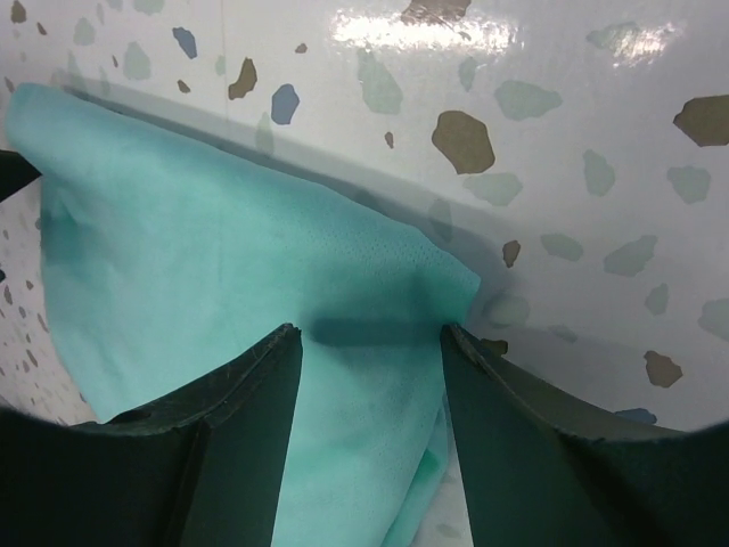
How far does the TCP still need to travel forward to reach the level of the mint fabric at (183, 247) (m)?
0.045 m.

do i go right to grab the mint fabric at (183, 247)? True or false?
False.

